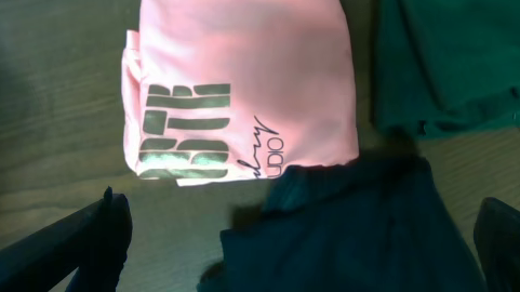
**Question:** How far must the fingertips go to be at the black fabric @ <354, 233>? [centimetres]
**Answer:** The fingertips are 16.1 centimetres from the black fabric @ <354, 233>.

